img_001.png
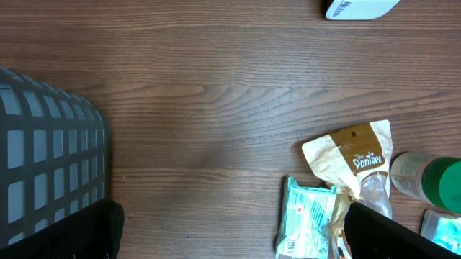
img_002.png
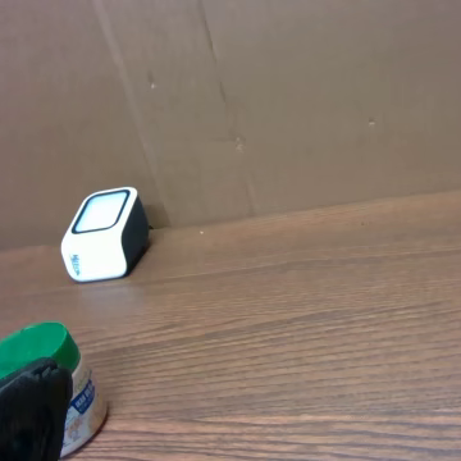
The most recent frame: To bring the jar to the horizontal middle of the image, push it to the right.
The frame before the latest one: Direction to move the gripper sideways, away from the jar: left.
